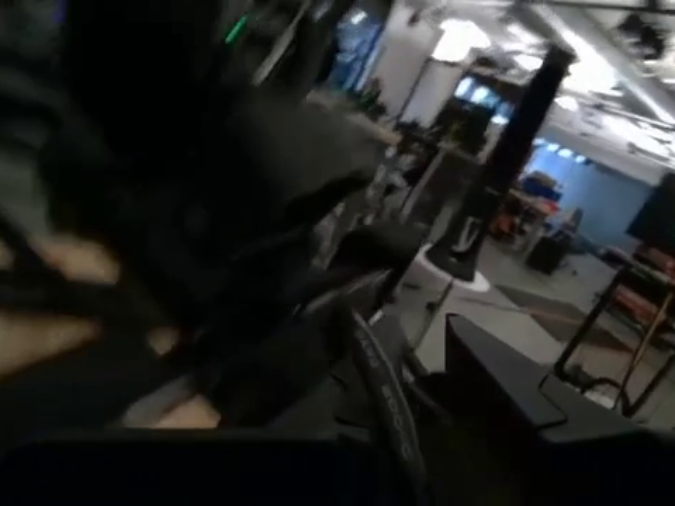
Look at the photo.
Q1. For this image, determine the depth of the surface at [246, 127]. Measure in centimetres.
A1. The camera is 13.6cm from the surface at [246, 127].

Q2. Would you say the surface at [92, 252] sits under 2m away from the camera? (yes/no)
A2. Yes.

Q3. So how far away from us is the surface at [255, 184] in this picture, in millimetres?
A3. Close to 139mm.

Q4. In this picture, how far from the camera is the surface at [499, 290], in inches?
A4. Maybe 170.2in.

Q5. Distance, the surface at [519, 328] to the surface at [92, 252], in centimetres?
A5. Best guess: 354.5cm.

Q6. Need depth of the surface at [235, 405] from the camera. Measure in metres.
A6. It's 0.147m away.

